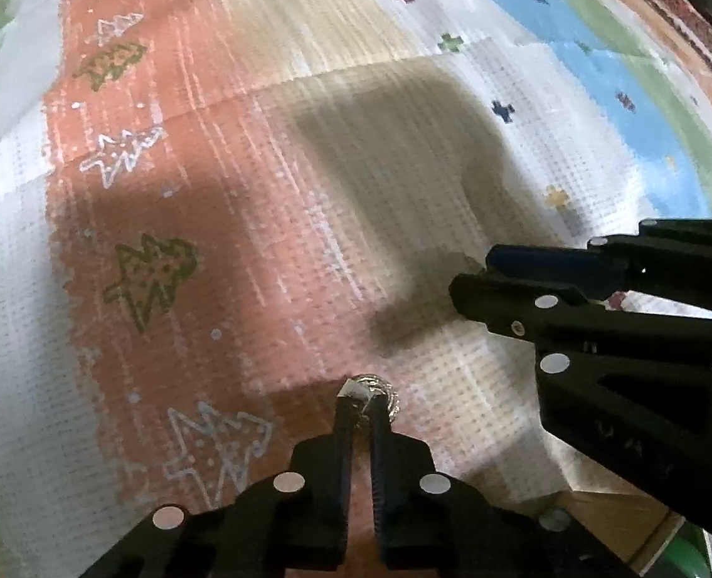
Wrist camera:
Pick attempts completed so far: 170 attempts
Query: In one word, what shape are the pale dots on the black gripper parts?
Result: Round
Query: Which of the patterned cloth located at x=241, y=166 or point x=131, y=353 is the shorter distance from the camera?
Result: The nearer one is point x=131, y=353.
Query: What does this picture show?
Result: Black gripper jaws hold a small shiny metallic object over a colourful patterned cloth, with another black gripper-like device at the right.
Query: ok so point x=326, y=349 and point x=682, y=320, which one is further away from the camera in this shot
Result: The more distant is point x=326, y=349.
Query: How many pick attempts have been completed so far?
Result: 170 pick attempts have been completed so far.
